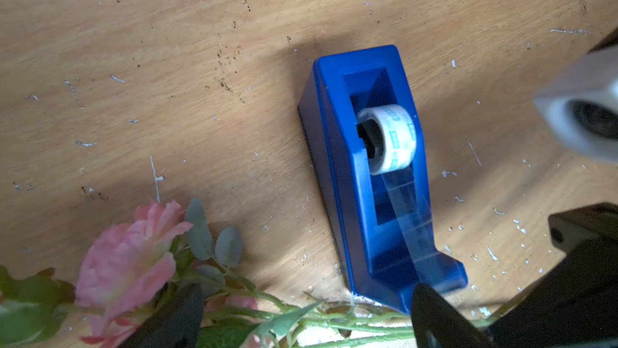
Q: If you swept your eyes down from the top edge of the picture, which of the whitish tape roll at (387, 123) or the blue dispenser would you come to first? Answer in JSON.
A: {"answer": "the whitish tape roll"}
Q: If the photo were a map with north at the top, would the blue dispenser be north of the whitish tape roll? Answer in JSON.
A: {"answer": "no"}
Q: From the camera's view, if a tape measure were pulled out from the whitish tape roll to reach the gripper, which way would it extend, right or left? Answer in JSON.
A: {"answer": "left"}
